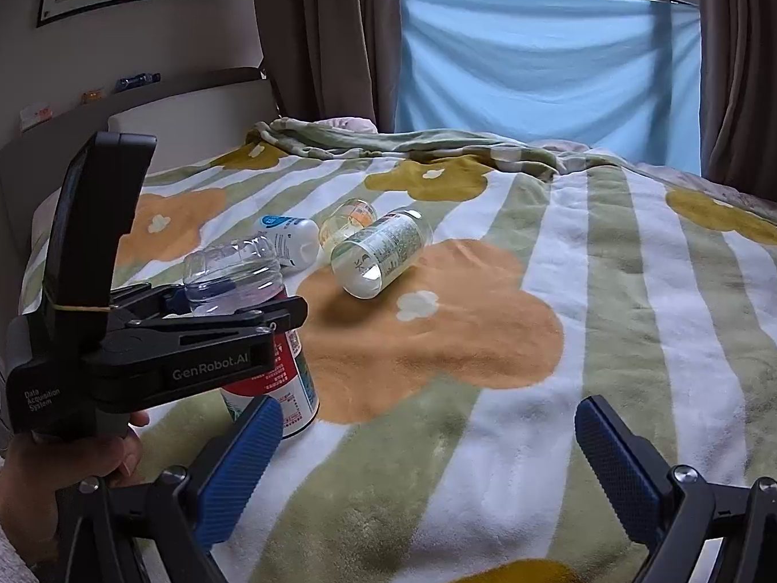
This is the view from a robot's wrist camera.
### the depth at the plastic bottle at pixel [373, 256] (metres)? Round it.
0.32 m.

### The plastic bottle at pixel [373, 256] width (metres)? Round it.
0.06 m.

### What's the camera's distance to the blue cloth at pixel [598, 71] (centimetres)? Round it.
85 cm.

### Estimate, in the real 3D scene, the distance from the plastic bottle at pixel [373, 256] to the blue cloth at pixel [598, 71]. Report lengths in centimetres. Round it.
106 cm.

